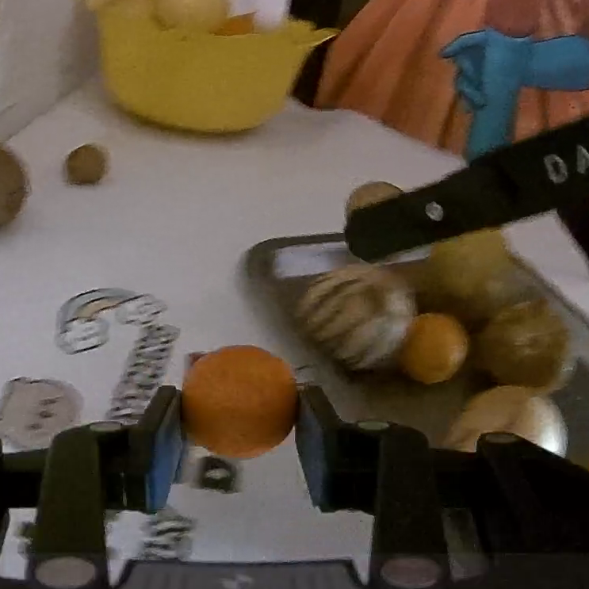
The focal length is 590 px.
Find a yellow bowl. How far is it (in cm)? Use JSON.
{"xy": [177, 80], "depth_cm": 43.8}
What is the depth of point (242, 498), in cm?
20.7
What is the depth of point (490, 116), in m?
0.81
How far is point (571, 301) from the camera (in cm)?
37.6
